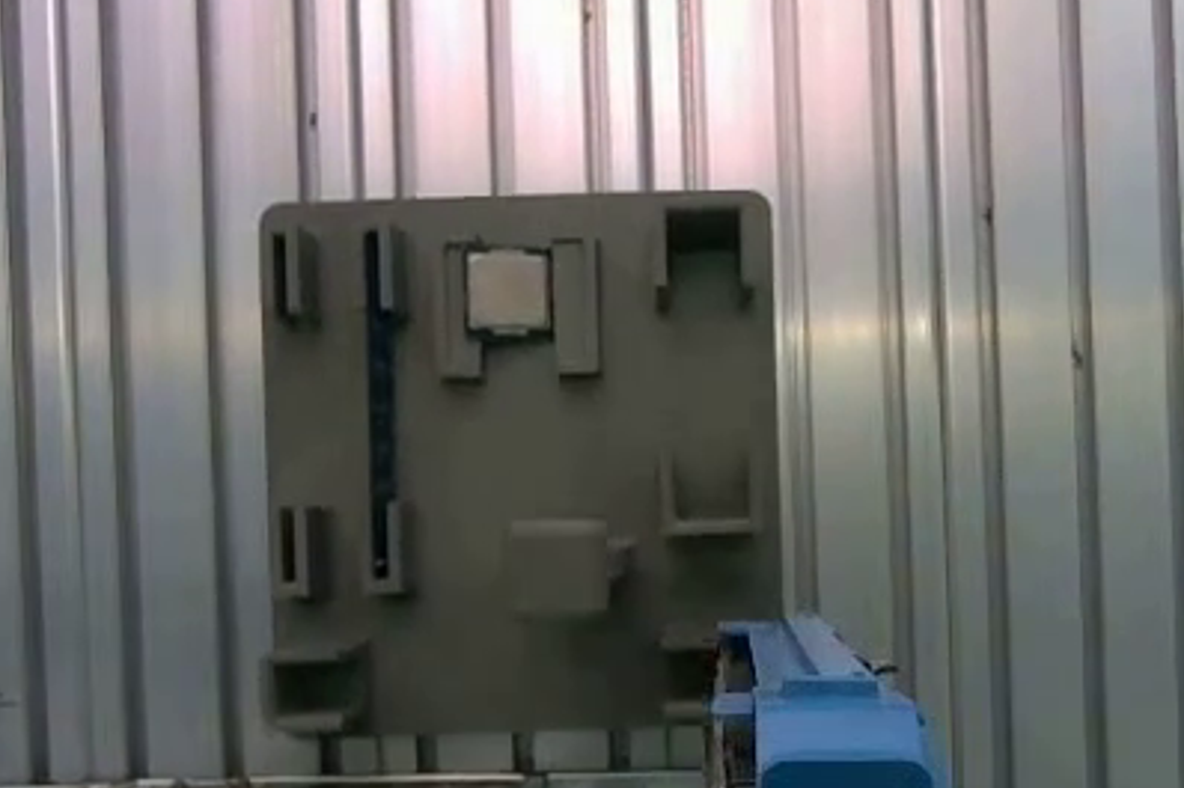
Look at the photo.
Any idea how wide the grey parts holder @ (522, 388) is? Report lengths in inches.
8.1 in.
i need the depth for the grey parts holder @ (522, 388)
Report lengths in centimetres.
47.9 cm.
